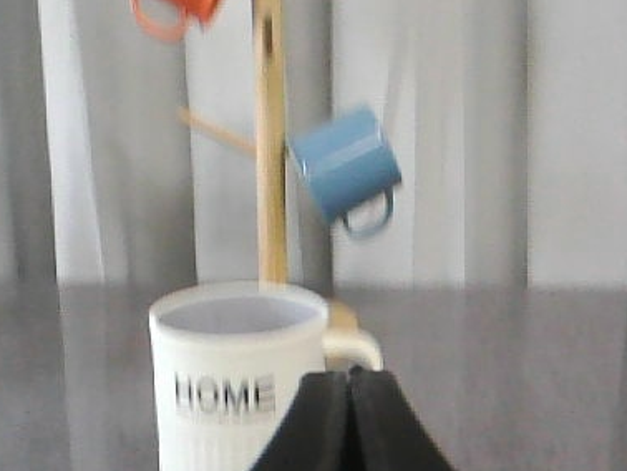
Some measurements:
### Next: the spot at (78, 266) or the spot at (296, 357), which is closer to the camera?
the spot at (296, 357)

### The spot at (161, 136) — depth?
about 787 mm

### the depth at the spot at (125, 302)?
about 734 mm

